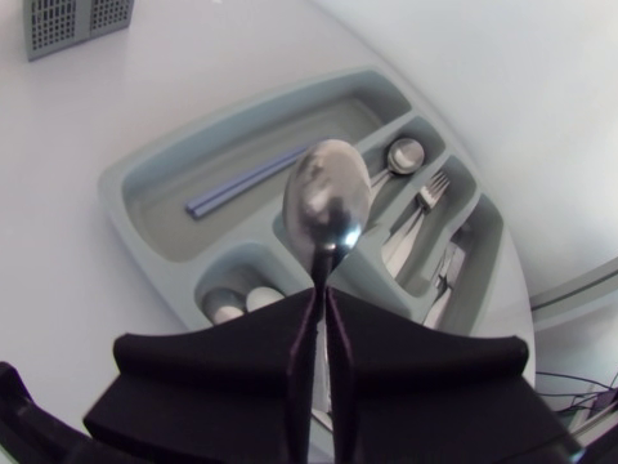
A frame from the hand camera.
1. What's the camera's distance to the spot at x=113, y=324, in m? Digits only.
0.150
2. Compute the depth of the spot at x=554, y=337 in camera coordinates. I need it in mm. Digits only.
547
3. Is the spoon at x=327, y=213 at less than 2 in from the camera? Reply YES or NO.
NO
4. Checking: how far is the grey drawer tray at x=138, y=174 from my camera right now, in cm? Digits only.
16.8
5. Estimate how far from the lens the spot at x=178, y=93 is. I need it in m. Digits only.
0.245
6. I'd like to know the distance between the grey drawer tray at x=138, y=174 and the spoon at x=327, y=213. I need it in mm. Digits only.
150
